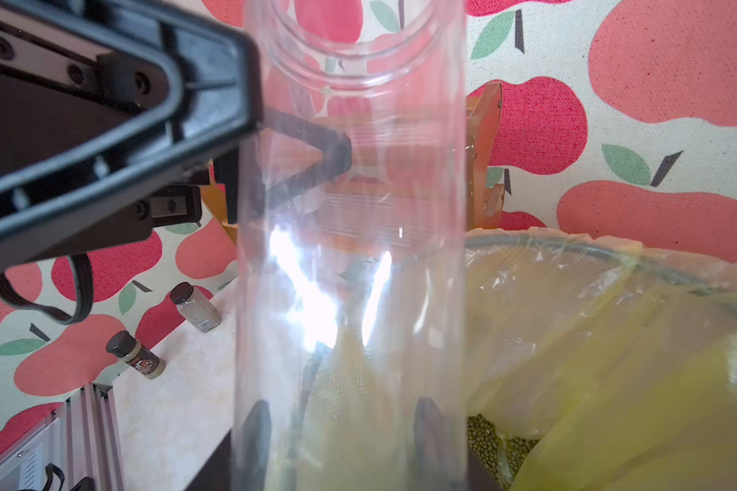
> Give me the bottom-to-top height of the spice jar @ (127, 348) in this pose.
10.5 cm.
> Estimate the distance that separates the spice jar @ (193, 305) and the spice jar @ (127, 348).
12.8 cm.
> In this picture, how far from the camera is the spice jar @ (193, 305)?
57.6 cm.
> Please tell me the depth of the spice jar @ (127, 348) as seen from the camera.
53.3 cm.
